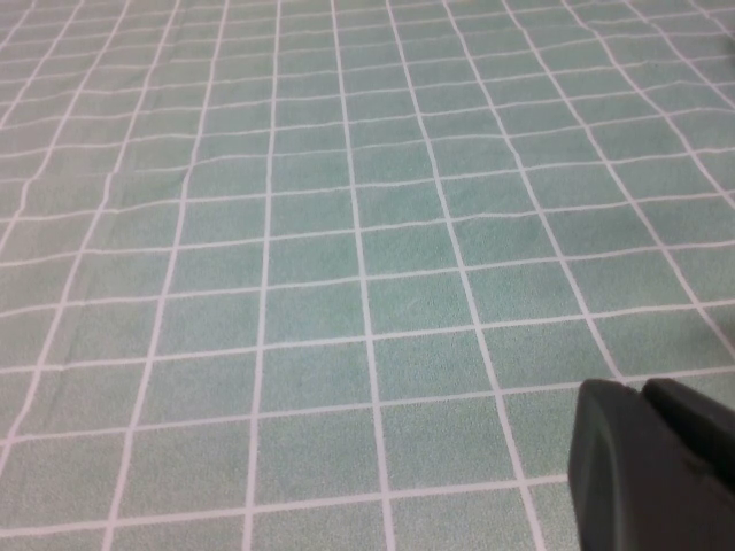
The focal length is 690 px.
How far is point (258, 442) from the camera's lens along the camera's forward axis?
26.9 centimetres

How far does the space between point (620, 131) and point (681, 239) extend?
0.351 ft

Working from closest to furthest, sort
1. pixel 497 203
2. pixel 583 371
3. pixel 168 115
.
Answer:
pixel 583 371
pixel 497 203
pixel 168 115

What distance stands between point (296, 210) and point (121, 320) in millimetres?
112

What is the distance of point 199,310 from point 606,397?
24.8cm

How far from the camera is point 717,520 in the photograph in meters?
0.074

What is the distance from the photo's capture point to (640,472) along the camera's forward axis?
0.085m

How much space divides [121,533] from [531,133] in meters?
0.316

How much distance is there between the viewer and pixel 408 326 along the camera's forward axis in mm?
310

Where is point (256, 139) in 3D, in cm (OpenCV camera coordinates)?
(-6.8, -9.4, 44.6)

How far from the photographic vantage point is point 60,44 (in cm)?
59.2

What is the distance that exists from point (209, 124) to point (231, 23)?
17.9 centimetres

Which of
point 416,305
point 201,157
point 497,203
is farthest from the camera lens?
point 201,157

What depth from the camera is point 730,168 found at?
38.2cm

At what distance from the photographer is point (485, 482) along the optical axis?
9.76 inches

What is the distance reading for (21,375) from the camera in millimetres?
307

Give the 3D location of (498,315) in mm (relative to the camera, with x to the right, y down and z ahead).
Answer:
(61, 14, 310)

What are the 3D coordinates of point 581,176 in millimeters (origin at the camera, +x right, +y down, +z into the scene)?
(122, -60, 387)

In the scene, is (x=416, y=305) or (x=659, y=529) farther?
(x=416, y=305)

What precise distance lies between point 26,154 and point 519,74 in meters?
0.335

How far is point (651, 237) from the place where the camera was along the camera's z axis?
0.343 metres

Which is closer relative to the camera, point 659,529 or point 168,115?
point 659,529
